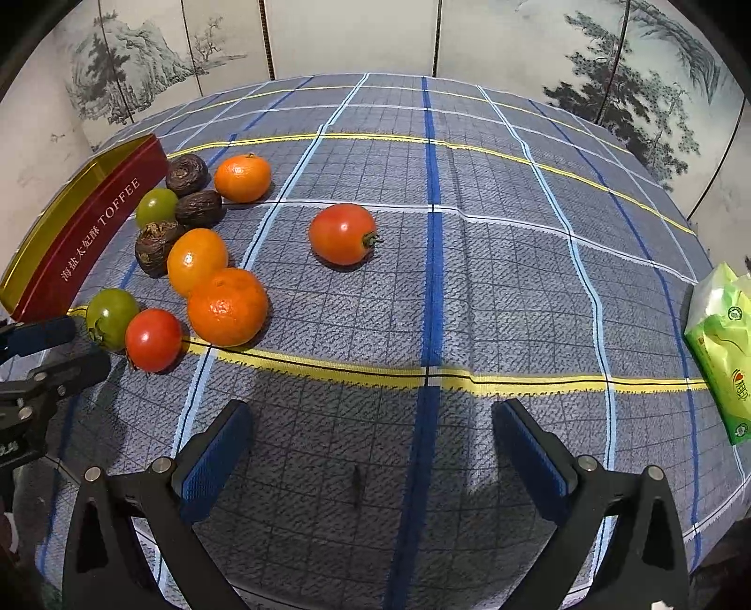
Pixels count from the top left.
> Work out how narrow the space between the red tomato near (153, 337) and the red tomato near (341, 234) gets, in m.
0.077 m.
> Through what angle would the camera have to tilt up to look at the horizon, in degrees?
58°.
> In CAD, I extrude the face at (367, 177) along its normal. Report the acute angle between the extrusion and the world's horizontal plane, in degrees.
90°.
